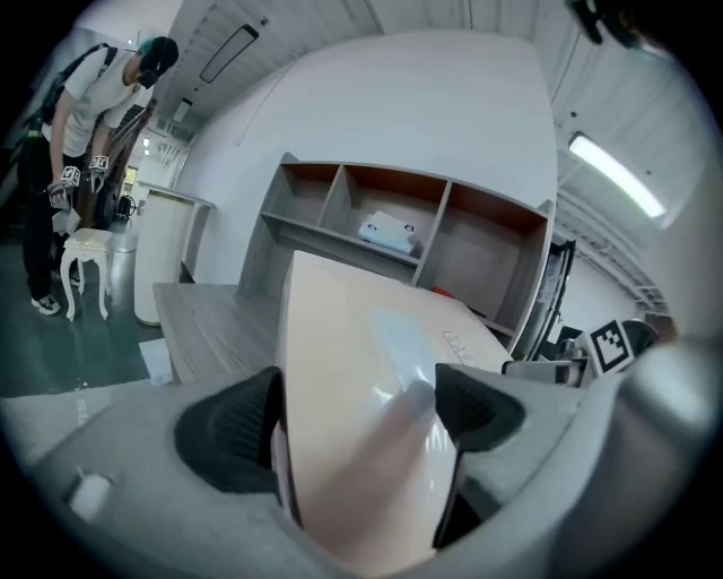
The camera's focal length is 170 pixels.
Q1. Is the point at (x=235, y=216) more distant from the camera than 36 cm? Reply YES or NO.
A1. YES

Q2. Say the depth of the point at (x=375, y=147). Give it in centimetres. Number only.
A2. 52.7

Q3. Point to a white box.
A3. (x=389, y=232)

